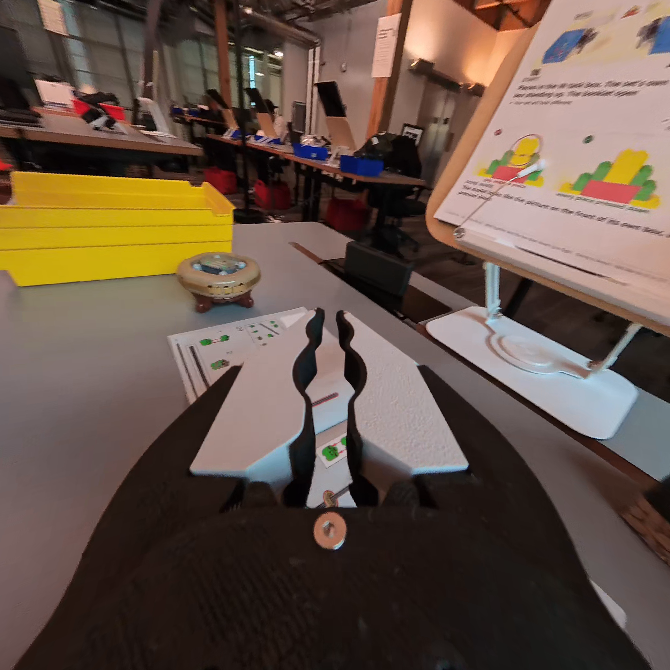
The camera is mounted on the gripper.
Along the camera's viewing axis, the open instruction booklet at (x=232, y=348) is 31.8 cm out.
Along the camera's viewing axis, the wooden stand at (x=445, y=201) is 33.7 cm out.
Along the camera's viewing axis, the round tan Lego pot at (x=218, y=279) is 33.8 cm out.
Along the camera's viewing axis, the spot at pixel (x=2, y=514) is 16.8 cm out.
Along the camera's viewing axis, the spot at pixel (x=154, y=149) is 130.1 cm out.
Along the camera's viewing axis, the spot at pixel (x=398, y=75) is 289.5 cm out.
